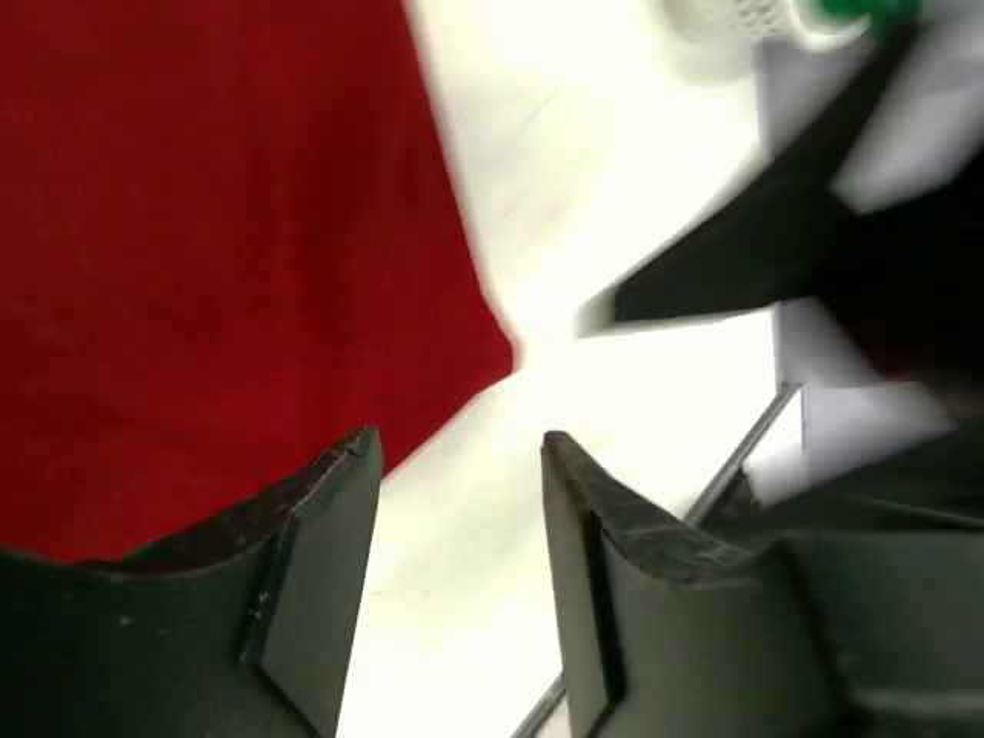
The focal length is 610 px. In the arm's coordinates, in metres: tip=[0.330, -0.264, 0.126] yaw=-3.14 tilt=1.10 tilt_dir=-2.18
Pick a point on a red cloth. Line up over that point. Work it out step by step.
Red cloth: pixel (237, 272)
Spot straight below the gripper: (264, 410)
Gap right in the picture ~ -0.007 m
Gap up in the picture ~ 0.048 m
Picture right, in the arm's axes = (cos(yaw), sin(yaw)) = (cos(-3.14), sin(-3.14)) = (-1.000, -0.002)
Picture up, in the arm's axes = (-sin(yaw), cos(yaw)) = (0.002, -1.000)
Move = gap right * picture right + gap up * picture up = -0.007 * (-1.000, -0.002) + 0.048 * (0.002, -1.000) = (0.007, -0.048) m
Goal = tip + move = (0.330, -0.264) + (0.007, -0.048) = (0.337, -0.312) m
Length of the move = sqrt(0.007**2 + (-0.048)**2) = 0.049 m
Lined up to begin with (within 0.02 m)? 0.049 >= 0.02, so no
